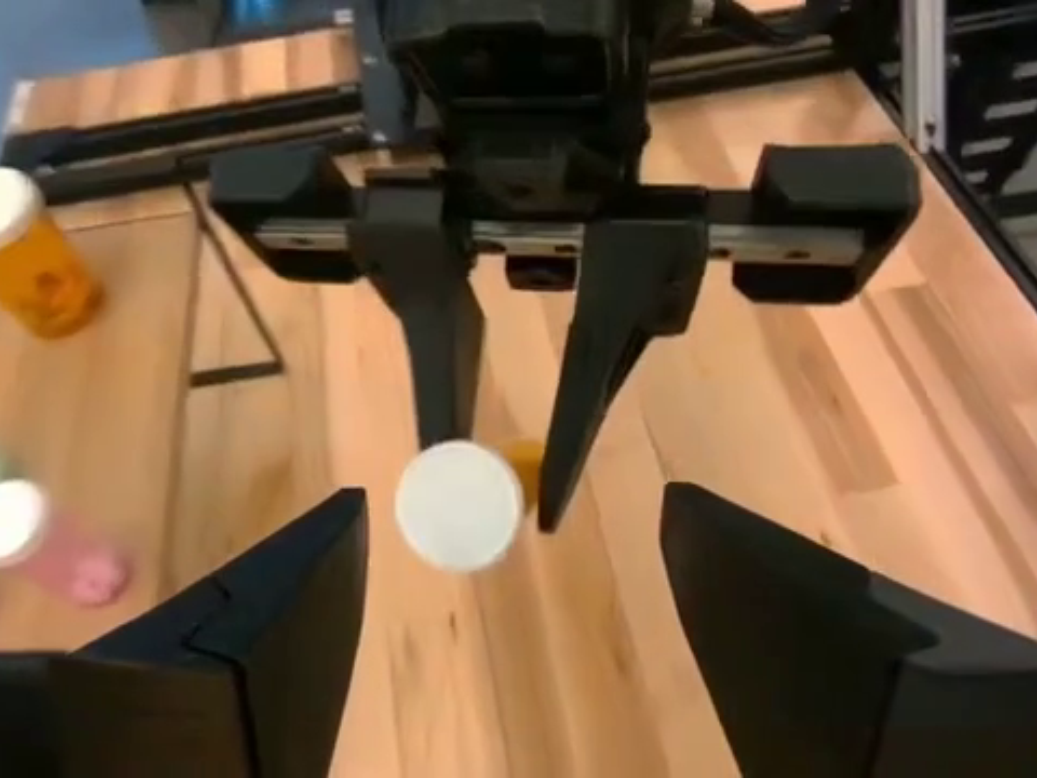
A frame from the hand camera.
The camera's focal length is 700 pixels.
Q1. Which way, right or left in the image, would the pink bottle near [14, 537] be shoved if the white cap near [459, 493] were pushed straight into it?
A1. Left.

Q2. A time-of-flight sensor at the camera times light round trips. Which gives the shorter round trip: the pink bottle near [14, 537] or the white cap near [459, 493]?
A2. The white cap.

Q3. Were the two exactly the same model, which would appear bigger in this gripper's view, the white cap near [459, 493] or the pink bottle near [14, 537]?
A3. The white cap.

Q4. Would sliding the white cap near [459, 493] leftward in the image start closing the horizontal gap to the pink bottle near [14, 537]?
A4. Yes.

